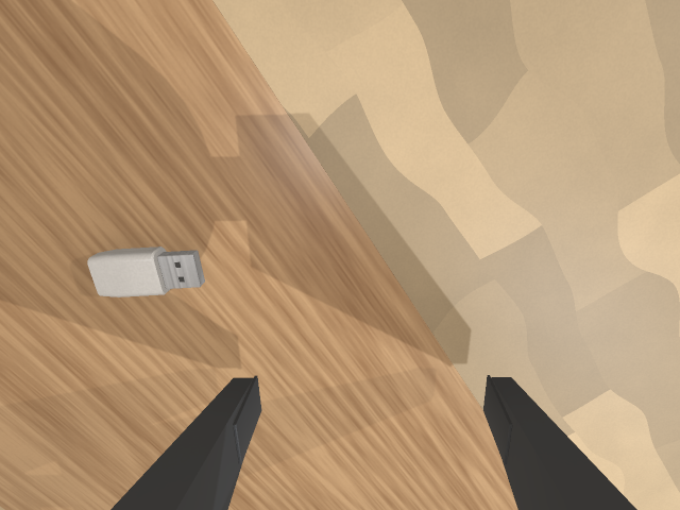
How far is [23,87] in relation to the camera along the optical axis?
0.122 metres

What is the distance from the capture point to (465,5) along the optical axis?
10.5 cm

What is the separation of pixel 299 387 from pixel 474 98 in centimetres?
12.2

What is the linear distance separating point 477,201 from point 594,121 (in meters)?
0.042

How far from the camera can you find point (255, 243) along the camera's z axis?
0.442 ft

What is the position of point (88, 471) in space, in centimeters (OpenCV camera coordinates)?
(-11.0, 9.5, 17.9)

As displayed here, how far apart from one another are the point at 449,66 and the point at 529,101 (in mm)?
27

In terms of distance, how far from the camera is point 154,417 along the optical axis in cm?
16.5

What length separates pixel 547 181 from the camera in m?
0.120

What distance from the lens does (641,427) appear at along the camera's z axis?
154mm

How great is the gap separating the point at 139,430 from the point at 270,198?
0.386 feet

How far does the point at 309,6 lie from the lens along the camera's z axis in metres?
0.108

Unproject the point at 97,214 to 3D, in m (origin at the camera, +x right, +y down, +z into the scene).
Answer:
(-0.080, -0.014, 0.135)

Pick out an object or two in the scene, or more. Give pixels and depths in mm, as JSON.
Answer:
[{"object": "plug", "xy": [145, 271], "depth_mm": 131}]

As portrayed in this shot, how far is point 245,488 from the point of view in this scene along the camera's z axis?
0.178 meters
